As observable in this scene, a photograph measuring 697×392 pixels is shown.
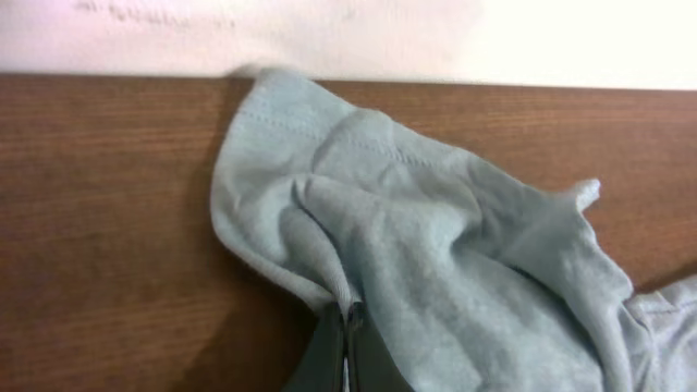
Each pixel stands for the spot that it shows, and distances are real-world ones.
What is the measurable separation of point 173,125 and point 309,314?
0.08 m

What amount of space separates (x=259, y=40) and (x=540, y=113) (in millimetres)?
153

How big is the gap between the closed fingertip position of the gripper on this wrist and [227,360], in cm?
3.8

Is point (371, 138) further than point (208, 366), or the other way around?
point (371, 138)

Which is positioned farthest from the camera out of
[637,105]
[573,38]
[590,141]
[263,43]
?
[637,105]

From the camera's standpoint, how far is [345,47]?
14.2cm

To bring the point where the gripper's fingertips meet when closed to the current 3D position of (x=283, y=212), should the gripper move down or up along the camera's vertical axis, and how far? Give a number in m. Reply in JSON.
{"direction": "up", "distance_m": 0.028}

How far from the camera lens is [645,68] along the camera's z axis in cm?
21.8

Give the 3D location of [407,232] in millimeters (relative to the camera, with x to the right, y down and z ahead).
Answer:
(21, 13, 125)

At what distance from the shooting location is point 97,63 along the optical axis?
120mm

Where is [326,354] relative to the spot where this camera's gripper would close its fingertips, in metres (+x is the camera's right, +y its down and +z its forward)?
(-0.003, -0.004, -0.029)

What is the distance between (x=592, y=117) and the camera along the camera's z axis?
208mm

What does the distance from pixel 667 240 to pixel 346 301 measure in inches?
7.18

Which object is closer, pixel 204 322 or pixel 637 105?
pixel 204 322

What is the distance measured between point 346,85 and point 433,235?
7.7 cm

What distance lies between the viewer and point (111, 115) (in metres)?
0.12

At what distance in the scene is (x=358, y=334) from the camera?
0.242 ft

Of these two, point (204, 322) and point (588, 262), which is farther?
point (588, 262)

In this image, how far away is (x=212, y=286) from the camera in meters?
0.11

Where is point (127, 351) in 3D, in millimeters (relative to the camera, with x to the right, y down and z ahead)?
(-60, 42, 95)

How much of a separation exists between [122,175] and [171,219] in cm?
2.1

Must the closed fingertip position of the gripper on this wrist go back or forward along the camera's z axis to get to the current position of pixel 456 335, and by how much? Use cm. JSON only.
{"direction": "forward", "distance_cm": 2.1}

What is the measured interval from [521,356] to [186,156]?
13.3cm

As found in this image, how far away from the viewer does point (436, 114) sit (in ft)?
0.55

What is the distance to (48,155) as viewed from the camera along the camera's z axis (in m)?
0.11

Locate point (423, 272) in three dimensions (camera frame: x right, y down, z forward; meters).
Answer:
(0.025, 0.026, 0.121)

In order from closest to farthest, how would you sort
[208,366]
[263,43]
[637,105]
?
[208,366]
[263,43]
[637,105]
